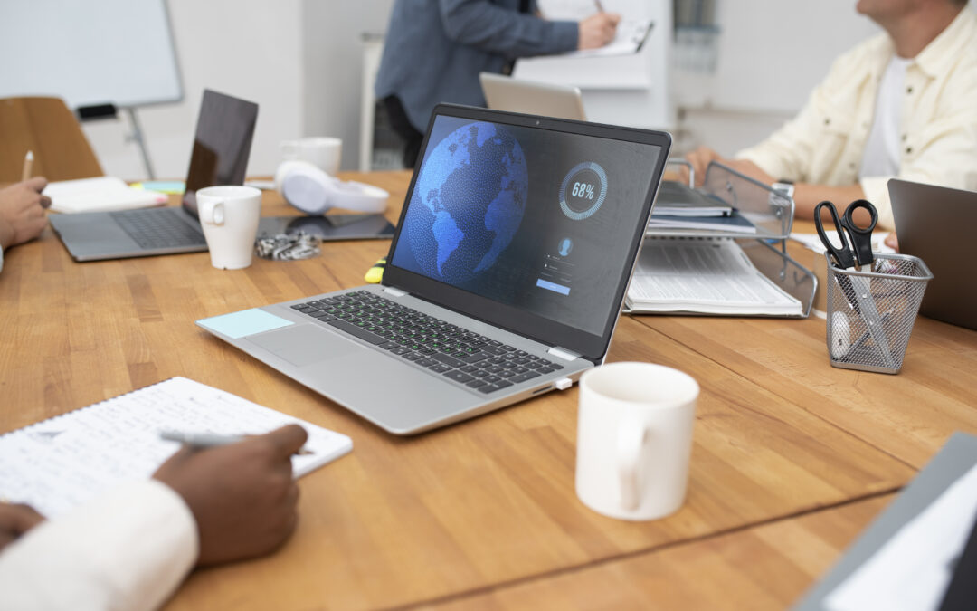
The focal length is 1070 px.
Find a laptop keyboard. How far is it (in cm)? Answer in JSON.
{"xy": [429, 341], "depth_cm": 97.0}
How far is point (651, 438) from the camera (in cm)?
72.8
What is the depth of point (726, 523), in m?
0.754
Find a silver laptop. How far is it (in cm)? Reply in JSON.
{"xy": [478, 272], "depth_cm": 103.2}
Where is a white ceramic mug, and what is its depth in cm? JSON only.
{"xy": [635, 439], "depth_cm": 71.7}
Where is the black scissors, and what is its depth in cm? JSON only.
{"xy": [853, 258], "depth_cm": 101.1}
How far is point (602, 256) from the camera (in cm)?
94.5
